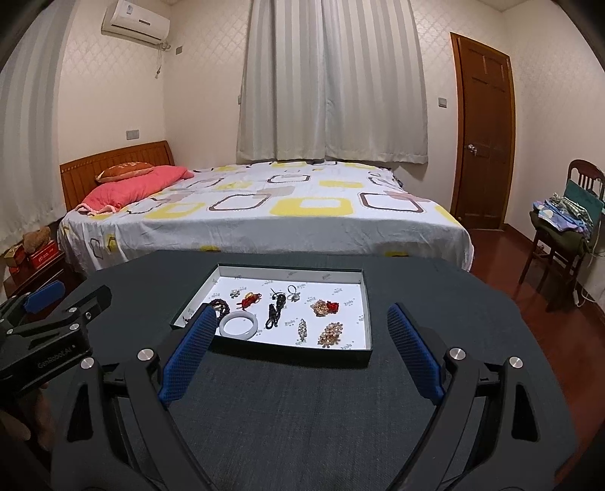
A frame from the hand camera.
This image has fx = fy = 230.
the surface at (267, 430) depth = 21 centimetres
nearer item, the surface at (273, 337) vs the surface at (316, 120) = The surface at (273, 337)
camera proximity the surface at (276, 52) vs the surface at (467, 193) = The surface at (276, 52)
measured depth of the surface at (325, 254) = 65 centimetres
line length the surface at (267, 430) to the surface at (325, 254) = 49 centimetres
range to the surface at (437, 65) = 138 centimetres
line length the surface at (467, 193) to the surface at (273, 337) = 232 centimetres
